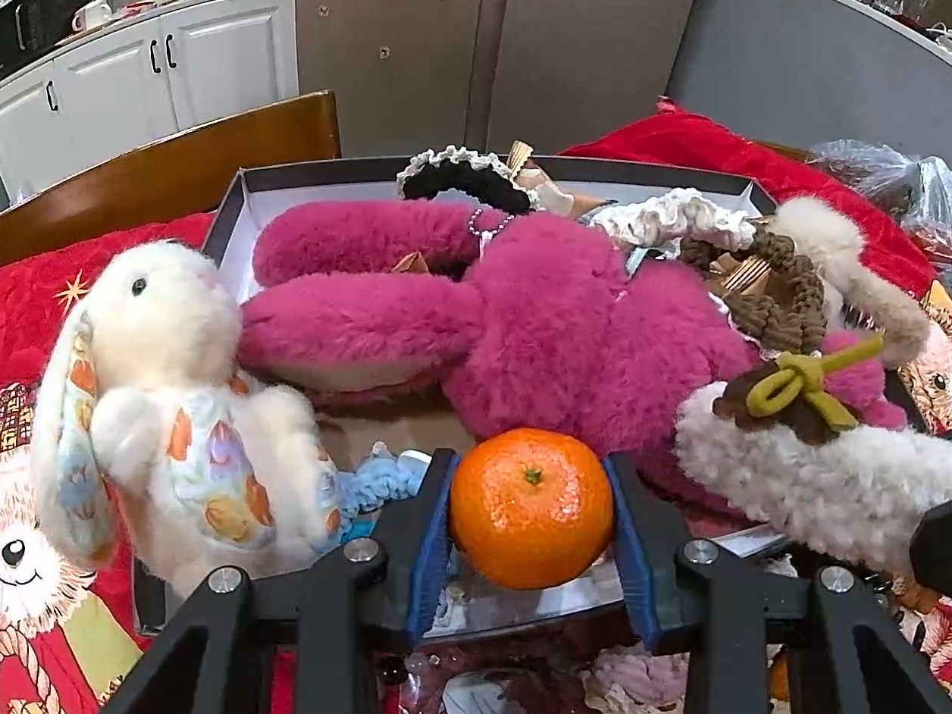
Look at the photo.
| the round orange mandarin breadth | 4 centimeters |
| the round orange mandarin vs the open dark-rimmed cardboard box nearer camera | the round orange mandarin |
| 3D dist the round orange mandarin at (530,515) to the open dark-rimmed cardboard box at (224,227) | 19 centimeters |
